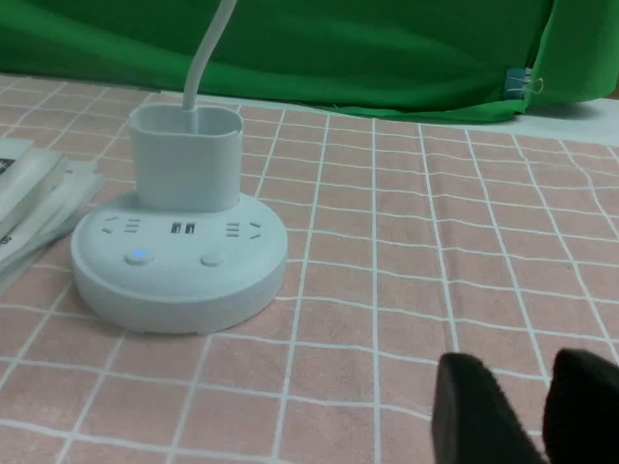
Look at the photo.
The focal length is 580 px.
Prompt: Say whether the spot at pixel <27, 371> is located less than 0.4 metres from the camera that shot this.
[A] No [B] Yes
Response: [B]

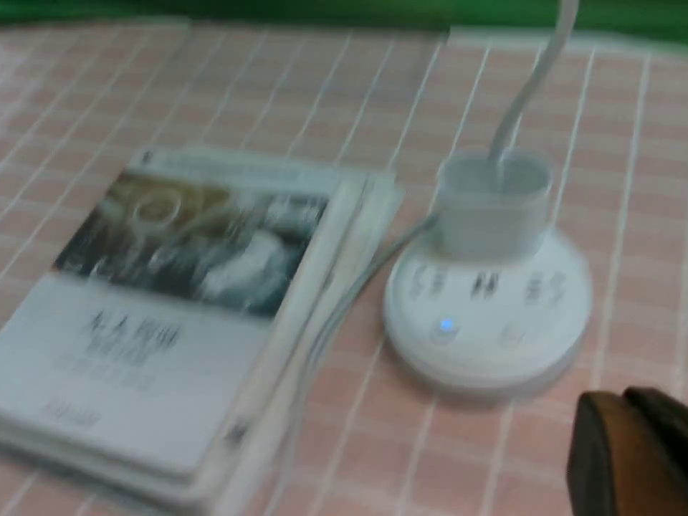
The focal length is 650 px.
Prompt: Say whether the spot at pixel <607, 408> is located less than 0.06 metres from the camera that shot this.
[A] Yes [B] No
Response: [B]

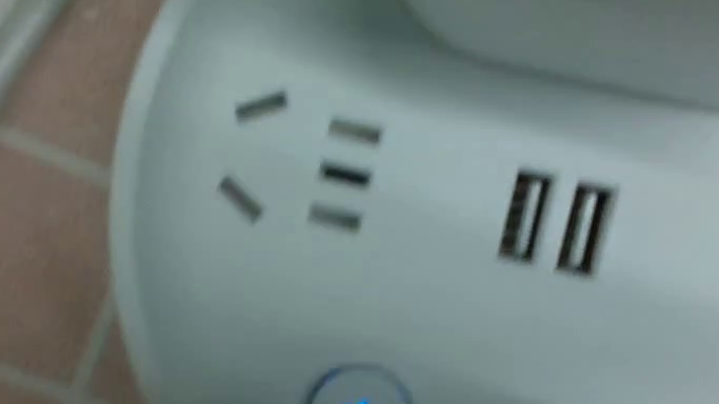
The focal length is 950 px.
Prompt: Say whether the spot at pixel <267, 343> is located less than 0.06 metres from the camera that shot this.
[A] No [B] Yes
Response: [A]

